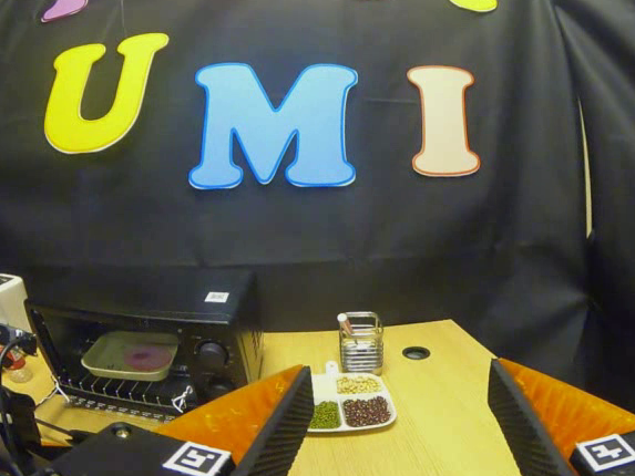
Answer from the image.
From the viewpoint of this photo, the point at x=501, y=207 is 75 cm away.
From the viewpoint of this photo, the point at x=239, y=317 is 45 cm away.
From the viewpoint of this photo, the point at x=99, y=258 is 70 cm away.
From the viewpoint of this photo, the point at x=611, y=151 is 60 cm away.
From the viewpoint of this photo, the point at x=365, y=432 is 41 cm away.
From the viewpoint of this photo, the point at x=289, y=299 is 73 cm away.
